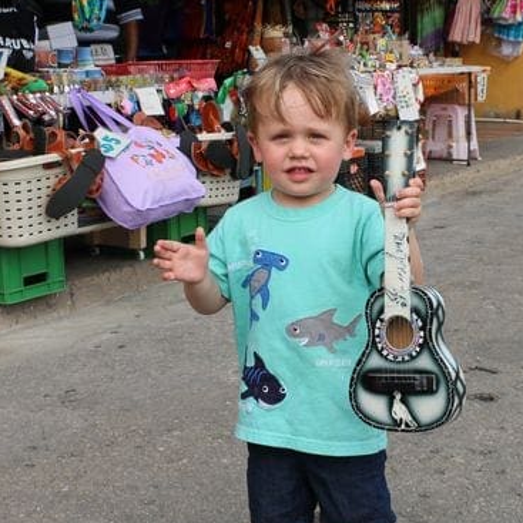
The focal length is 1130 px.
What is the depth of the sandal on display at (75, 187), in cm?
535.9
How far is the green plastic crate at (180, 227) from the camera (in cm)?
648.4
